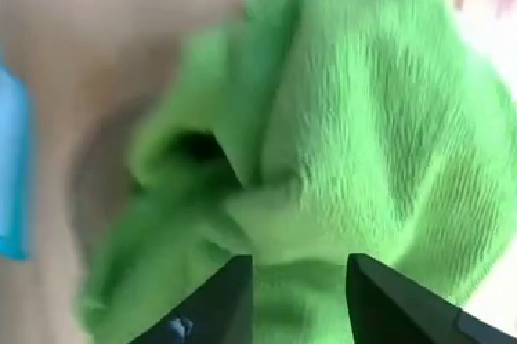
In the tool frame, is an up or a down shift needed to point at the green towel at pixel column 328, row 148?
up
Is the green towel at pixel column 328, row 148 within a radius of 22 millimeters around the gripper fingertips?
nope
